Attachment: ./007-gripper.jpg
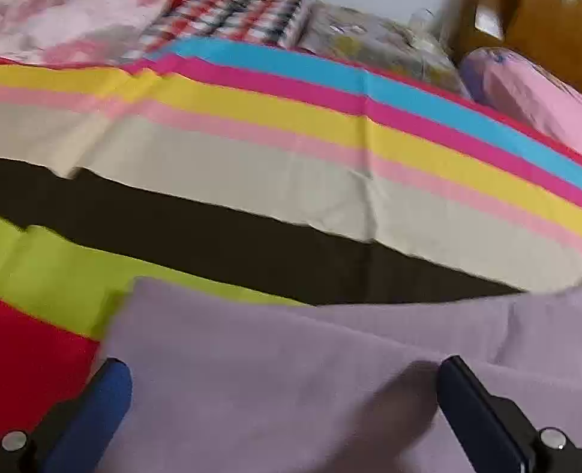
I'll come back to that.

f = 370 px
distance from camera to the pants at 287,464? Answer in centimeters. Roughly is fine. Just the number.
11
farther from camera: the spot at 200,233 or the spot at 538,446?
spot at 200,233
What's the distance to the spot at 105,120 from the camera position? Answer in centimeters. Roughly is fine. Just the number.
22
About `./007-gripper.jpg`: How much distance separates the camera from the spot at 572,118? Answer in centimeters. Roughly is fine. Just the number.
79
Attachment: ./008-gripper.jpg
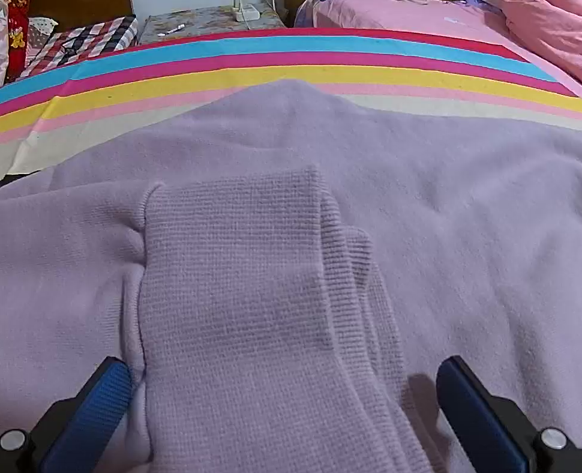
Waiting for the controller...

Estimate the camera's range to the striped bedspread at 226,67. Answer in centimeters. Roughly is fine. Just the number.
32
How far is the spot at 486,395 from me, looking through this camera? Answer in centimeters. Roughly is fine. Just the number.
8
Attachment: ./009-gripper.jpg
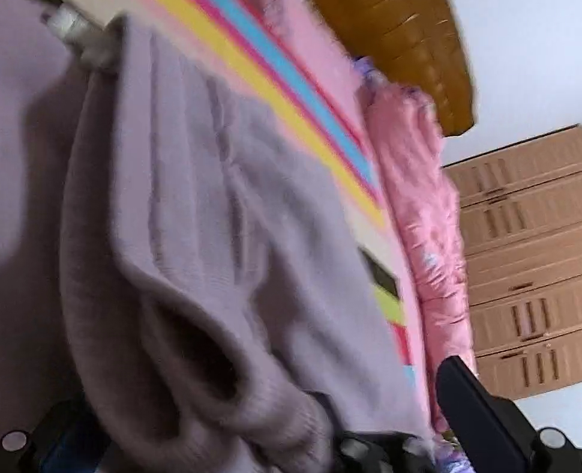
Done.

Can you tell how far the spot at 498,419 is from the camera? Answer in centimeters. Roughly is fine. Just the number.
7
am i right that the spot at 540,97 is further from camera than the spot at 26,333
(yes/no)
yes
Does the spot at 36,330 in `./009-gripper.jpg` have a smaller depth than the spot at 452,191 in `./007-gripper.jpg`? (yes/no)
yes
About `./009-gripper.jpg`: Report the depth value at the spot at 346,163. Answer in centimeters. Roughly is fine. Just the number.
57
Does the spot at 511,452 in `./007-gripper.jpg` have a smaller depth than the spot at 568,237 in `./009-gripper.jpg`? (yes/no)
yes
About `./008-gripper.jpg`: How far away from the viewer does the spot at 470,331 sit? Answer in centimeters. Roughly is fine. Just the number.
13
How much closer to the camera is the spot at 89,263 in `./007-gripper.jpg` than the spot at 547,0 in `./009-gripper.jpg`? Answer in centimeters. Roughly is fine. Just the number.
120
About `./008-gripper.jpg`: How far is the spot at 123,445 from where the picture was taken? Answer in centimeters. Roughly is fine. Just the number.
9
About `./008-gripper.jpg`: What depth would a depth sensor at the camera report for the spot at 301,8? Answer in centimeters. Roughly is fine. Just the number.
116
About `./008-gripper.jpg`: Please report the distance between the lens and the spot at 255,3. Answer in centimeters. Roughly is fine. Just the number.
122
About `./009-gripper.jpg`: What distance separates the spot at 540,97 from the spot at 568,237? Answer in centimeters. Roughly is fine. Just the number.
107
